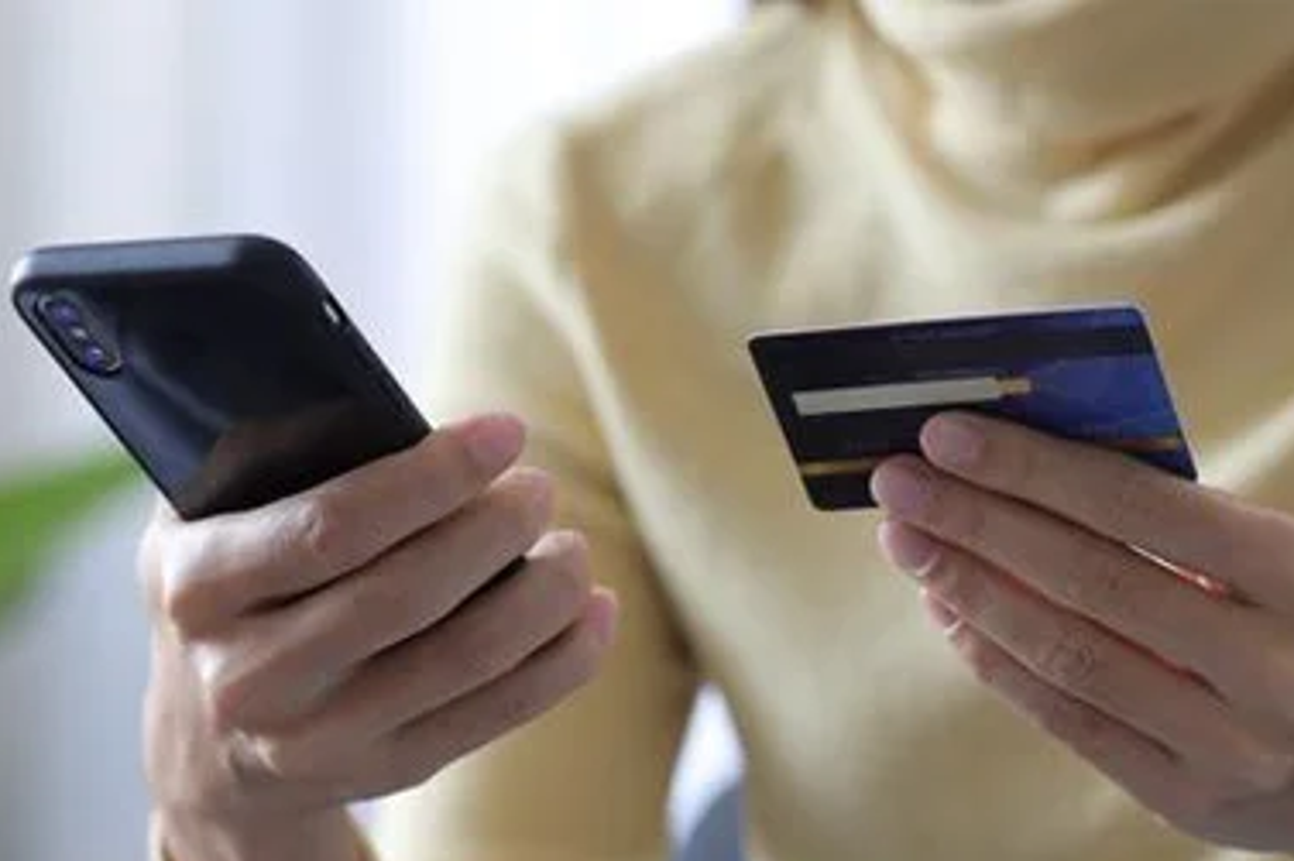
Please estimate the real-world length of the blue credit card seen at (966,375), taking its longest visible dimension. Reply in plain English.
Approximately 7.9 centimeters.
